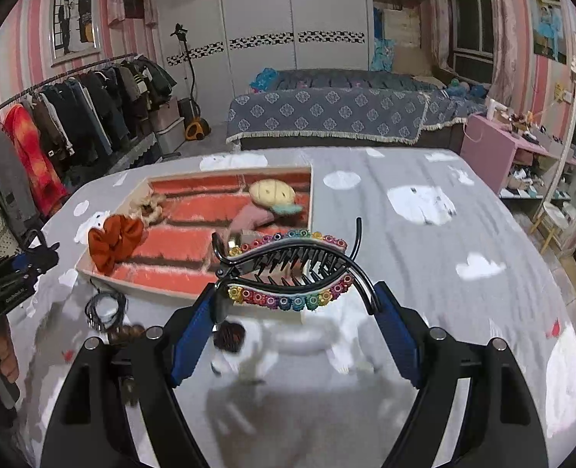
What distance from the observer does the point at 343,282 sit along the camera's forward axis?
0.114 m

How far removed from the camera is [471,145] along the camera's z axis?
47.47 inches

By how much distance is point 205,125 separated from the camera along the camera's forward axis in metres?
2.816

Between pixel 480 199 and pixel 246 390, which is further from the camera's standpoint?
pixel 480 199

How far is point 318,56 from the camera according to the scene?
2.516 meters

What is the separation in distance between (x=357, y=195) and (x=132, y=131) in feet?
7.395

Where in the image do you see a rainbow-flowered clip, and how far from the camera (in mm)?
(290, 272), 125 mm

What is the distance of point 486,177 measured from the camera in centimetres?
114.7

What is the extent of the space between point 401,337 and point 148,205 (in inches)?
15.89

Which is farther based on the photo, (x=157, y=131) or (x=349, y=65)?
(x=349, y=65)

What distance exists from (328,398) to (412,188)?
32.0 cm

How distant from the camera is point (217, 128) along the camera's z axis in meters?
3.031

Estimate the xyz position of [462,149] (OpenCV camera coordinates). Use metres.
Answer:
(1.284, -0.613, 1.314)

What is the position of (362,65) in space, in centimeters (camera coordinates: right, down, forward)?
(102.3, -231.4, 255.2)

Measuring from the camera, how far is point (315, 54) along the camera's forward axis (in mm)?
2500

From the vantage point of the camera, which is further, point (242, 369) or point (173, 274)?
point (173, 274)

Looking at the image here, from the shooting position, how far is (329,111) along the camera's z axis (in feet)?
4.193

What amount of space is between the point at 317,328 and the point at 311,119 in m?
1.362
